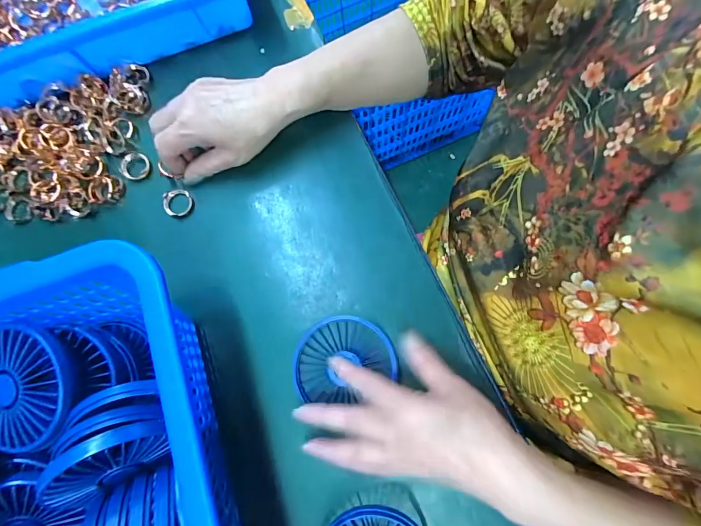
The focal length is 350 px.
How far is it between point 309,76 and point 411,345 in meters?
0.246

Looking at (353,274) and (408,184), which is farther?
(408,184)

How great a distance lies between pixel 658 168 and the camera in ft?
0.517

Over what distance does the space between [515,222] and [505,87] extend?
9.7 centimetres

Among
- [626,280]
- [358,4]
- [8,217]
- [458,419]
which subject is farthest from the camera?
[358,4]

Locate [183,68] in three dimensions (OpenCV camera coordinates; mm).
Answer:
(-181, -212, 379)

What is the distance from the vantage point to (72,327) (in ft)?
0.880

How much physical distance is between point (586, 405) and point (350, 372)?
0.161 metres

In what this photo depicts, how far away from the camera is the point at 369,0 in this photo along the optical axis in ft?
3.347

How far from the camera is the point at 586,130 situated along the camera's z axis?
0.182 meters

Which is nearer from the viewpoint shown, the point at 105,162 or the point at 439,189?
the point at 105,162

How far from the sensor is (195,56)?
0.377 meters

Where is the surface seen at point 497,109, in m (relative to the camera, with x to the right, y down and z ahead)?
(0.107, -0.111, 0.252)

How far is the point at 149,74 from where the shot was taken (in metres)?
0.373

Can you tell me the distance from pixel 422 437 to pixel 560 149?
202 mm

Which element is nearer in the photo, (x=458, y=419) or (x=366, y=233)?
(x=458, y=419)

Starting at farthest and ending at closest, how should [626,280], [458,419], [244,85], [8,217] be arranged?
1. [8,217]
2. [244,85]
3. [458,419]
4. [626,280]

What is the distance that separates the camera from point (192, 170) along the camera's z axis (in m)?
0.334

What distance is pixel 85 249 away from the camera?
0.732ft

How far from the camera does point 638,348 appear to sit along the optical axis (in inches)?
7.00

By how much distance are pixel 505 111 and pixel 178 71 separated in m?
0.340

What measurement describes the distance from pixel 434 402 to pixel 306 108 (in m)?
0.264

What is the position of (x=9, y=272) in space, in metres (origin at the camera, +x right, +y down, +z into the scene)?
(-0.220, 0.006, 0.225)
